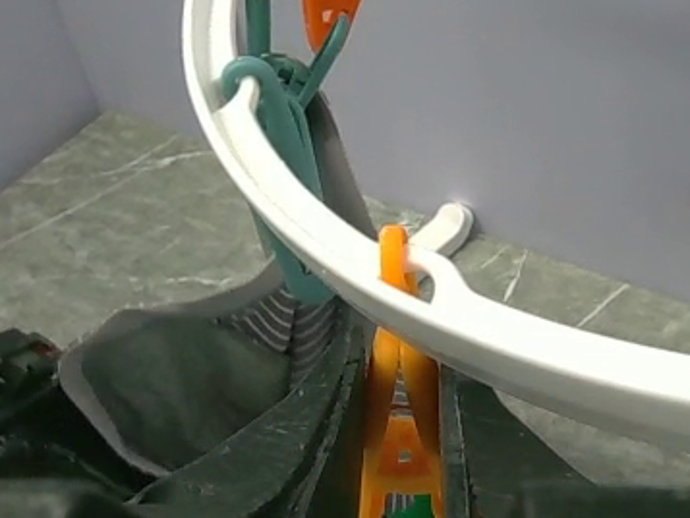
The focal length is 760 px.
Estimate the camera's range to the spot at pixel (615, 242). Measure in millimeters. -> Around 602 millimeters.
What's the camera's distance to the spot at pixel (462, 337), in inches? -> It's about 4.4 inches away.
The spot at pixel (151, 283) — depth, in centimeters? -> It's about 71.3 centimeters away.
